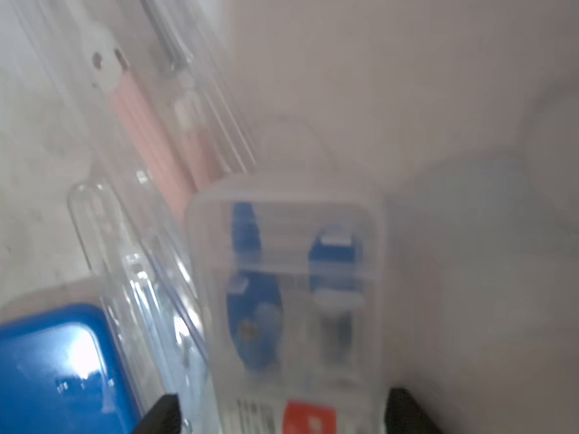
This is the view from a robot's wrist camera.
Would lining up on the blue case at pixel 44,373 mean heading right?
no
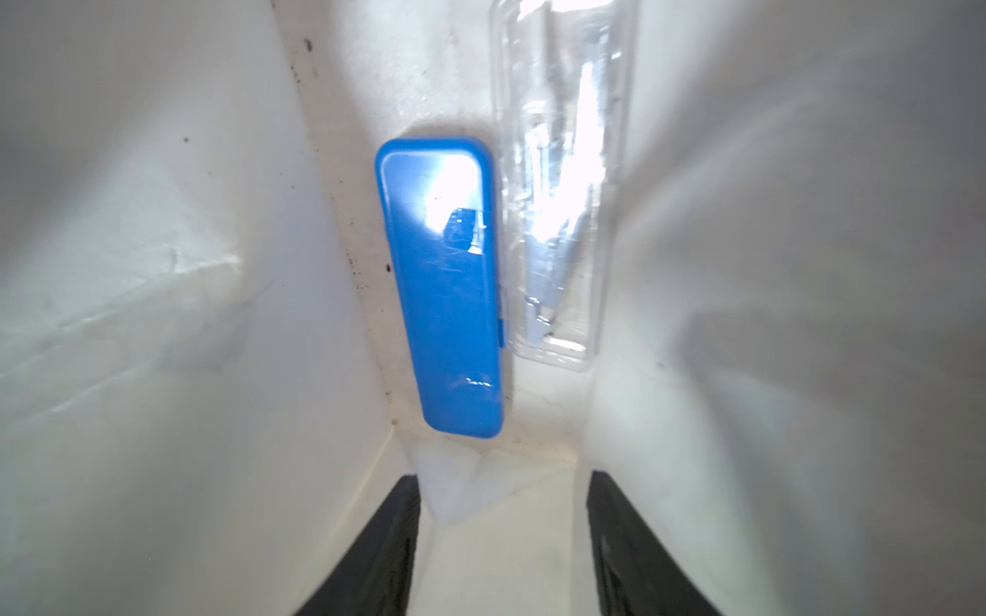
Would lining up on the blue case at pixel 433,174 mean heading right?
no
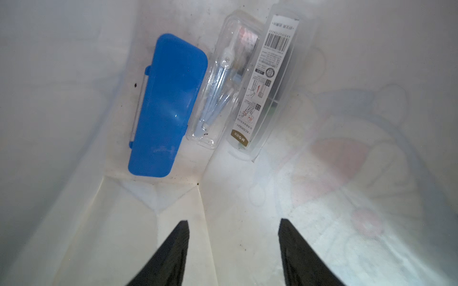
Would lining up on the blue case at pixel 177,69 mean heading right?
no
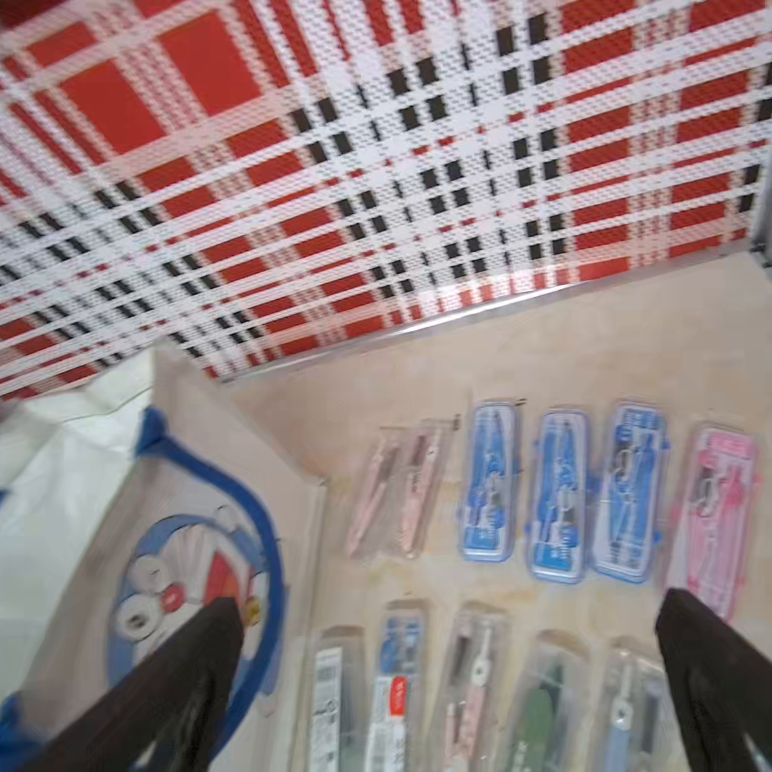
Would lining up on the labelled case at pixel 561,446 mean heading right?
yes
